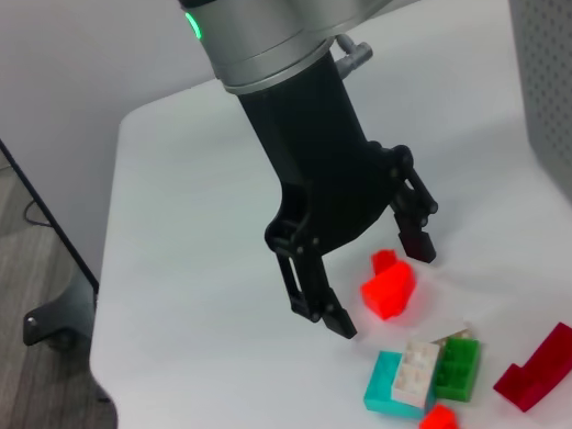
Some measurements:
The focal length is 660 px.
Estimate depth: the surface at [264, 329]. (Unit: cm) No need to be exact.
41 cm

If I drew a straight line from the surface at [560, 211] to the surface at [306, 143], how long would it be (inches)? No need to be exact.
7 in

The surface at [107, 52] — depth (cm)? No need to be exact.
69 cm

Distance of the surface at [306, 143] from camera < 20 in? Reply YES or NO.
YES

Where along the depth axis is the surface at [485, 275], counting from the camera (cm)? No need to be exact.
38 cm

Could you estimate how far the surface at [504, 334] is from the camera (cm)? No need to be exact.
35 cm

